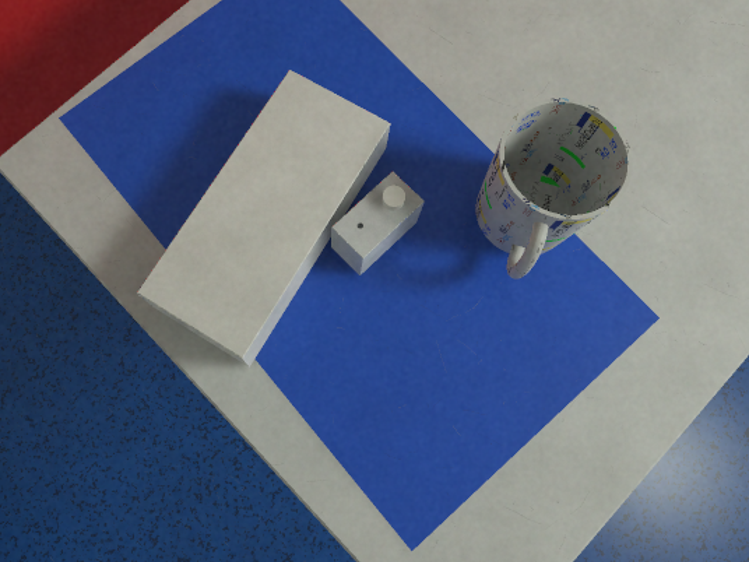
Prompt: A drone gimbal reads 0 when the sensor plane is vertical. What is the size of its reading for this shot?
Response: about 76°

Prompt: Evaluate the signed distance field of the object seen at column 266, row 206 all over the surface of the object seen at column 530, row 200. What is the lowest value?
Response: about 8.1 cm

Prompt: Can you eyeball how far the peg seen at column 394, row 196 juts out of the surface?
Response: about 0.9 cm

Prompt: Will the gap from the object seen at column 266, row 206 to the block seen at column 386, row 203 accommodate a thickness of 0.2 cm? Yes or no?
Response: yes

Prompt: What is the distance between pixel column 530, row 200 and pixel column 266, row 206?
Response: about 21.3 cm

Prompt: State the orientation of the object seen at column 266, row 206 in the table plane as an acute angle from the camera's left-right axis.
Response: about 60°

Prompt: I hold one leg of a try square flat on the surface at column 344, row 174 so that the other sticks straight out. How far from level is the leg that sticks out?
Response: about 90°

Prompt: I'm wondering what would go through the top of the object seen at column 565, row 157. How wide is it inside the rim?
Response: about 8.1 cm

